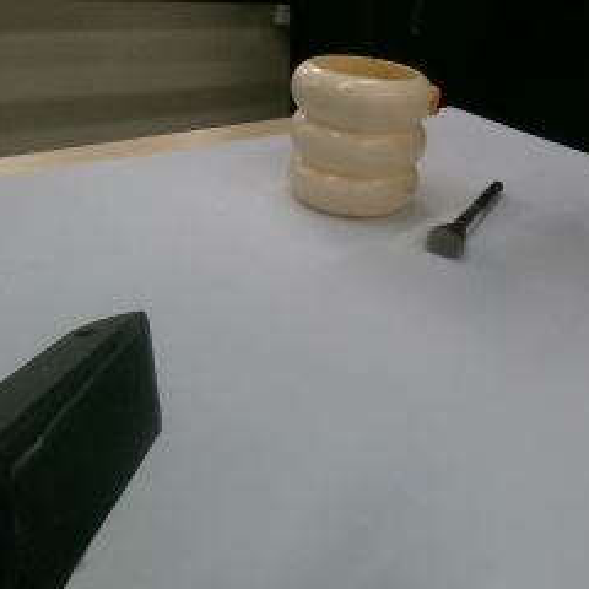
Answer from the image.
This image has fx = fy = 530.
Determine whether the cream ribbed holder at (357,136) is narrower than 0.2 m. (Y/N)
Y

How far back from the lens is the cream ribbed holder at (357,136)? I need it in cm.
36.1 cm

